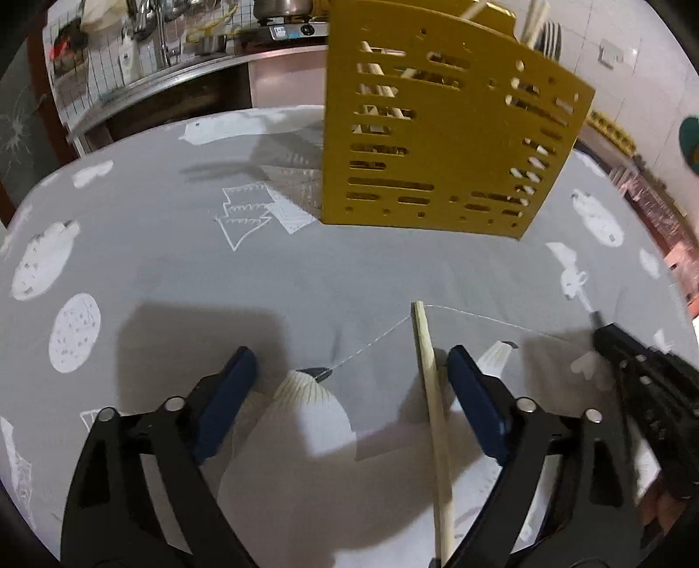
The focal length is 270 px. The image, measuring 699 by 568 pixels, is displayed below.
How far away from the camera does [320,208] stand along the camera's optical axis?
0.564ft

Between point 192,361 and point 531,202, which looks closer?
point 192,361

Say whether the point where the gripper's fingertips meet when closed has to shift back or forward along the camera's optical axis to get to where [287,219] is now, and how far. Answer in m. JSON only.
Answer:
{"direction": "forward", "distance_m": 0.033}

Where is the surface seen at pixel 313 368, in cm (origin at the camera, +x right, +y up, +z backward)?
(-1.6, -4.0, -11.6)

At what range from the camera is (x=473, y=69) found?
8.6 cm

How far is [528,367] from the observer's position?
0.12 m

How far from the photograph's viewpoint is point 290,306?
0.434ft

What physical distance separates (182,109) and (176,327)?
36.24 inches

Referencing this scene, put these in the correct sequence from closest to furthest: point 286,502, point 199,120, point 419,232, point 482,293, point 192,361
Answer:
point 286,502, point 192,361, point 482,293, point 419,232, point 199,120

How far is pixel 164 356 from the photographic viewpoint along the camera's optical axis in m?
0.11

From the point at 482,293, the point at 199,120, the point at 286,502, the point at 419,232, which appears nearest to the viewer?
the point at 286,502

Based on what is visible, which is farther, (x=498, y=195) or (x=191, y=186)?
(x=191, y=186)

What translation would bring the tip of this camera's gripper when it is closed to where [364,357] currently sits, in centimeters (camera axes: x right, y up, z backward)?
(0.7, -0.2, 1.0)

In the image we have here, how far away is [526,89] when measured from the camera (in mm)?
90

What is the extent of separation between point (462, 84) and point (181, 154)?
0.794ft

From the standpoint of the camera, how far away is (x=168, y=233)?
15.1 cm

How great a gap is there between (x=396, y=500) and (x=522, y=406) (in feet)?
0.21

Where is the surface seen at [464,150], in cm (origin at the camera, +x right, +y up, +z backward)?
(6.2, 6.9, -12.4)

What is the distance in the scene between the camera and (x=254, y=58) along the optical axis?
605 millimetres

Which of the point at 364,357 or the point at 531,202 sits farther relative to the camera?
the point at 531,202

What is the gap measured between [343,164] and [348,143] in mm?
14

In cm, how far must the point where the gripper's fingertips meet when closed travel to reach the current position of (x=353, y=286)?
3.3

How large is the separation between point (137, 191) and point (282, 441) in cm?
22.8

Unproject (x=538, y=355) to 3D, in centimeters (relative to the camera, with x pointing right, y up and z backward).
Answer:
(10.8, -4.5, -12.3)

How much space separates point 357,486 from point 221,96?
3.495ft

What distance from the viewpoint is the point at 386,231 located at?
0.17 m

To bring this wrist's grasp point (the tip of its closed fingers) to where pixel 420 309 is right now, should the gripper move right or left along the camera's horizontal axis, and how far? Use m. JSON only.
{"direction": "right", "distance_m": 0.037}
